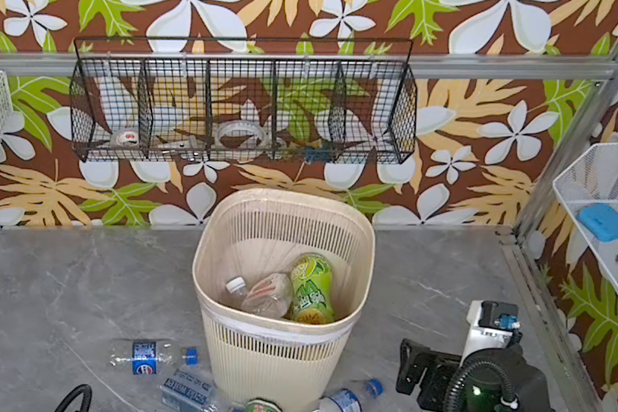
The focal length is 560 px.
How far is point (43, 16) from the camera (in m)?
0.889
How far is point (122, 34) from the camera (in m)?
0.917
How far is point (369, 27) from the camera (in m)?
0.908
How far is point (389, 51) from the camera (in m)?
0.940
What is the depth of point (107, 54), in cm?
93.3
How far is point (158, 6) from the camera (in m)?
0.883
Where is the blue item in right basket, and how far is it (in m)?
(602, 218), 0.877 m
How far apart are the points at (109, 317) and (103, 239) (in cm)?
21.3
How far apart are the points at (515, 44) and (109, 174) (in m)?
0.776
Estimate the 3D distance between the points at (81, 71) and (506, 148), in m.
0.817
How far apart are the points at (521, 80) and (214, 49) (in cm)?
53.7
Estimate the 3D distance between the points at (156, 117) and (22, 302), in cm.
45.0
